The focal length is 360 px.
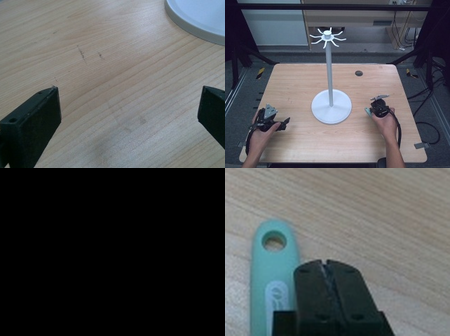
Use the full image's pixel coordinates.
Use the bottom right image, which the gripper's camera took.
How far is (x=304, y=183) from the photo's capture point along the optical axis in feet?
0.44

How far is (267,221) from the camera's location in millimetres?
123

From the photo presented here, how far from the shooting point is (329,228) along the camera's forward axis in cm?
12.8

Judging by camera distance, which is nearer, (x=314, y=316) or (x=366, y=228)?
(x=314, y=316)

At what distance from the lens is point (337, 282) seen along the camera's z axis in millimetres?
90

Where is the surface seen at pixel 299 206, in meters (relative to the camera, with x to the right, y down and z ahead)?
(-0.014, -0.016, 0.130)

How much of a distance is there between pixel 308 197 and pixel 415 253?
0.139 feet

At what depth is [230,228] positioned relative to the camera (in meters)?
0.12

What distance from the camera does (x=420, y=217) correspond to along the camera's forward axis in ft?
0.44

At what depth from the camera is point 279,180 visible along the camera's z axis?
132mm

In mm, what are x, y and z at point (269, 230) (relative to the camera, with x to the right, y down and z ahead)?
(-23, -7, 121)

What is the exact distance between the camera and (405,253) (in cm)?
12.9

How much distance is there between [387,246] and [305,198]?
34mm

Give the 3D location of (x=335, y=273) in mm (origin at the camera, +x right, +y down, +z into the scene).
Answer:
(-1, 6, 94)

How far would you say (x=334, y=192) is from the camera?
134 mm

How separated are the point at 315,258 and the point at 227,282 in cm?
3.0
